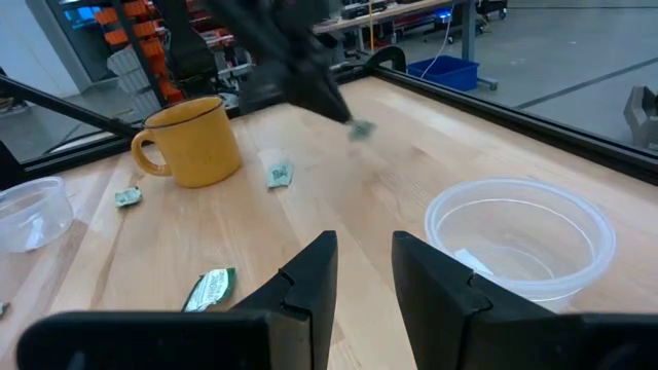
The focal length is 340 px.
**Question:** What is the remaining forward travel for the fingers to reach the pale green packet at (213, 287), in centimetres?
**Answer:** The pale green packet at (213, 287) is 13.9 centimeters ahead.

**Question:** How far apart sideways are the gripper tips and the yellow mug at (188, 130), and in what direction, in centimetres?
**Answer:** That's 18.3 centimeters to the left.

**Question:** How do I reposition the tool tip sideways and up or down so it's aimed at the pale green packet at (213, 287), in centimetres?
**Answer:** Approximately 11.0 centimeters to the left and 12.2 centimeters down.

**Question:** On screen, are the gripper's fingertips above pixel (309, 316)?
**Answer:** Yes.

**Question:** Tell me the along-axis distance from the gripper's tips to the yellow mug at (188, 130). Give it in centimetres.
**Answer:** Roughly 30.9 centimeters ahead of the tips.

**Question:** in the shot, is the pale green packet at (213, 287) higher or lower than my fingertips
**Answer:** The pale green packet at (213, 287) is lower in the shot.

